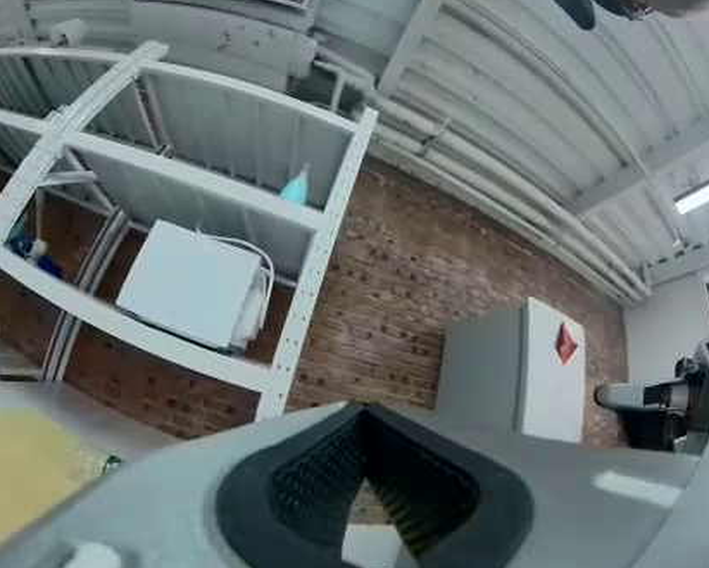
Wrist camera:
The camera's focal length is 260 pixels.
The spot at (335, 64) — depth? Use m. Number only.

1.3

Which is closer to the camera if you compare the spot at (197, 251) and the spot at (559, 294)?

spot at (197, 251)

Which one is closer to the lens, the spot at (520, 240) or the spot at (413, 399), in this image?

spot at (413, 399)

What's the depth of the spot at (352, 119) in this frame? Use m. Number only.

1.4

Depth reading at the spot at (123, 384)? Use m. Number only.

0.9

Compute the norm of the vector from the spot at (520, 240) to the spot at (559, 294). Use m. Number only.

0.6

